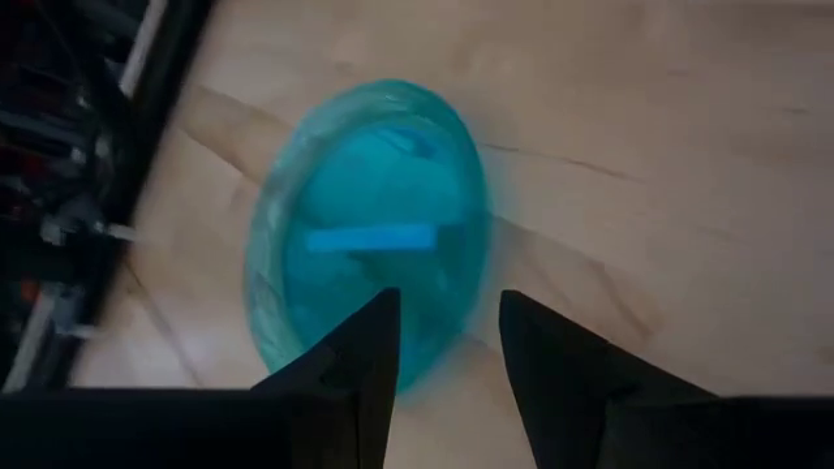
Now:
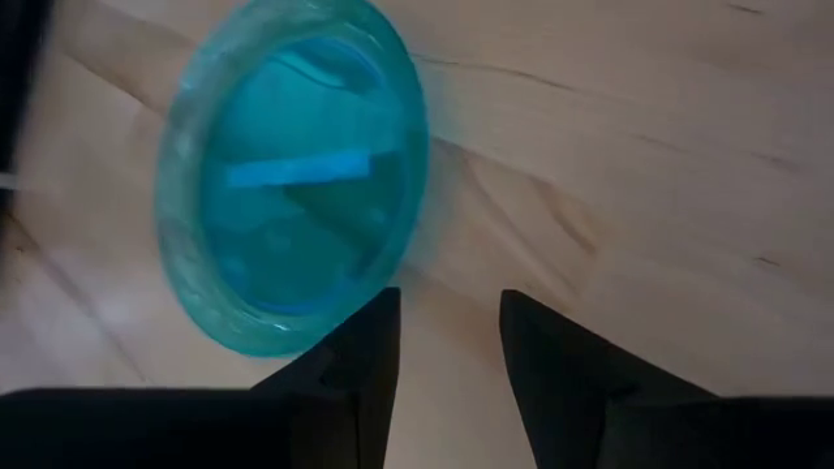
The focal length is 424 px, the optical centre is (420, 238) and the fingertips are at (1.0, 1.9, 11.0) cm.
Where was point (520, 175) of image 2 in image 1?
[576, 254]
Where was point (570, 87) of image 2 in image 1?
[623, 176]
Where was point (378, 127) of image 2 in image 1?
[444, 204]
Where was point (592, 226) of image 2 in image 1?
[647, 311]
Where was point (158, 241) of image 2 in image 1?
[244, 296]
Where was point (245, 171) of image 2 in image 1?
[324, 236]
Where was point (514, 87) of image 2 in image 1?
[569, 175]
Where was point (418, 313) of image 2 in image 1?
[468, 378]
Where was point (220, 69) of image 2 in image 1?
[310, 149]
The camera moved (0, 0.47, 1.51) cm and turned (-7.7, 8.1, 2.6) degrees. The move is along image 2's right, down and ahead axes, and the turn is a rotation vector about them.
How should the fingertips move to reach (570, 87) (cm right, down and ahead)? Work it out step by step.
Same point in image 1: (623, 176)
Lens distortion: small
Without the rotation = (623, 176) rotated by (7.7, -8.1, -2.6) degrees = (554, 114)
Parallax in y = 114 - 87 = 27 px
Pixels from centre = 114 - 238 = -124 px
Depth = (focal length · move down - pixels from centre · move ahead) / parallax = (424 · 0.47 - (-124) · 1.51) / 27 = (199.28 - (-187.24)) / 27 = 386.52 / 27 = 14.3 cm
Right of the camera = (x - centre x) · depth / focal length = (570 - 420) · 14.3 / 424 = 5.1 cm
Down from the camera = (y - centre y) · depth / focal length = (87 - 238) · 14.3 / 424 = -5.1 cm
From the fingertips = (right, down, depth) - fingertips = (5.1, -5.1, 14.3) - (1.0, 1.9, 11.0) = (4.1, -7.0, 3.3) cm
Between the fingers? no
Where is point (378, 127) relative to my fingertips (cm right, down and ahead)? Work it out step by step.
Same point in image 1: (444, 204)
Lens distortion: small
Without the rotation = (444, 204) rotated by (7.7, -8.1, -2.6) degrees = (381, 146)
Parallax in y = 146 - 127 = 19 px
Pixels from centre = 146 - 238 = -92 px
Depth = (focal length · move down - pixels from centre · move ahead) / parallax = (424 · 0.47 - (-92) · 1.51) / 19 = (199.28 - (-138.92)) / 19 = 338.2 / 19 = 17.8 cm
Right of the camera = (x - centre x) · depth / focal length = (378 - 420) · 17.8 / 424 = -1.8 cm
Down from the camera = (y - centre y) · depth / focal length = (127 - 238) · 17.8 / 424 = -4.7 cm
From the fingertips = (right, down, depth) - fingertips = (-1.8, -4.7, 17.8) - (1.0, 1.9, 11.0) = (-2.8, -6.6, 6.8) cm
Between the fingers? no
